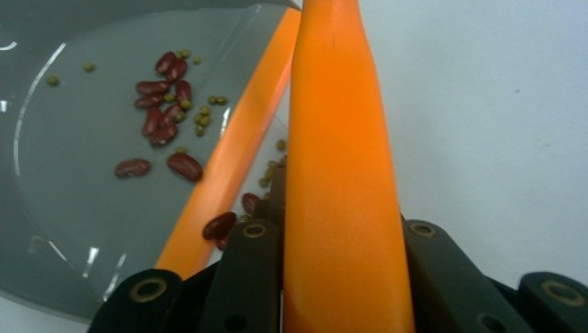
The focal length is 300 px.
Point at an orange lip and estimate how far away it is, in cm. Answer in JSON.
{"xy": [236, 151], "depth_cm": 14.2}
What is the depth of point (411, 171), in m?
0.137
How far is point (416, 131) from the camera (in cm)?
14.5
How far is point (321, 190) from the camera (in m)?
0.071
